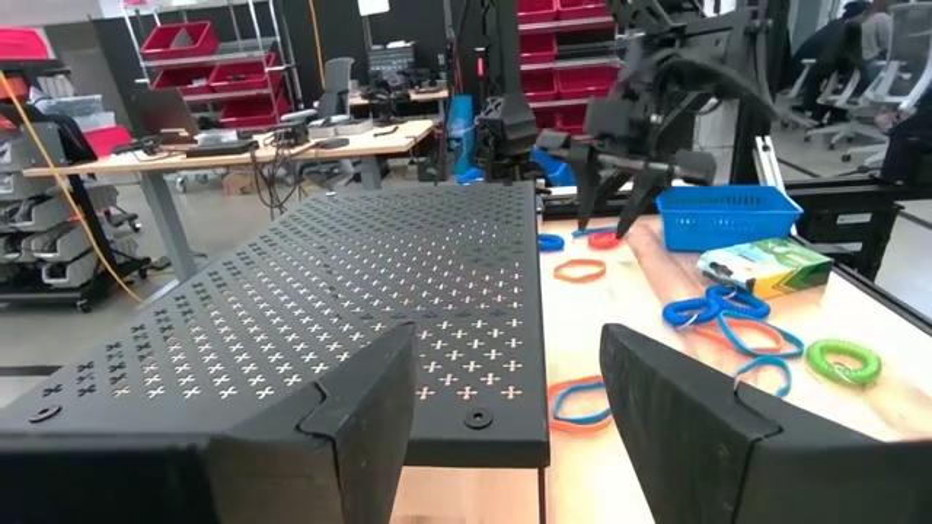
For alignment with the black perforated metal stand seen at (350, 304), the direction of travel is left.
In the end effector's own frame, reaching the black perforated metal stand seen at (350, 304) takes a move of 7.1 cm left, 4.4 cm down and 11.9 cm forward.
